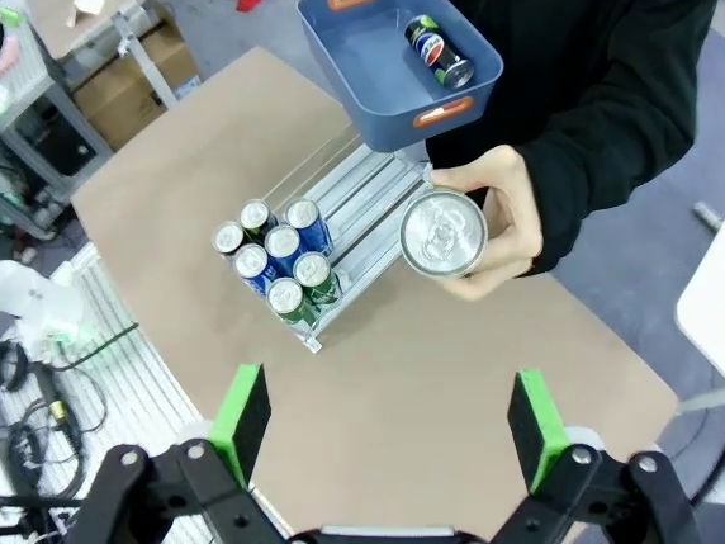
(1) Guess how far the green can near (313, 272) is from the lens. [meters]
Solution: 0.633 meters from the camera.
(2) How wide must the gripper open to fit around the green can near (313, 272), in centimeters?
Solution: Around 4.8 centimeters across.
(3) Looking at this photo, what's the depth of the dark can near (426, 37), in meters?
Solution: The camera is 0.595 meters from the dark can near (426, 37).
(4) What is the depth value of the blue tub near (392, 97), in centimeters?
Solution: 62.9 centimeters.
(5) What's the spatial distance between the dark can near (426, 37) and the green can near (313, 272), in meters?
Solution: That's roughly 0.370 meters.
